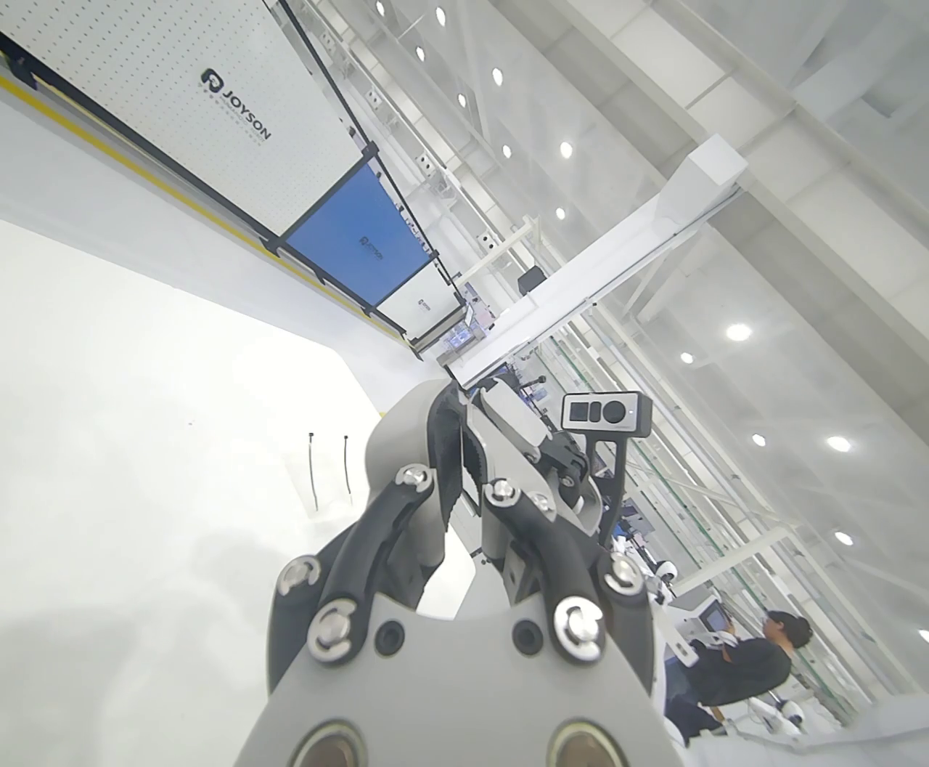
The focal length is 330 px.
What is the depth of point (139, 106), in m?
1.270
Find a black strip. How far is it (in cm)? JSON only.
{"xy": [369, 152], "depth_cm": 192.5}
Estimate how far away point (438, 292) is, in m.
3.454
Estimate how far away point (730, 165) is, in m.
2.004
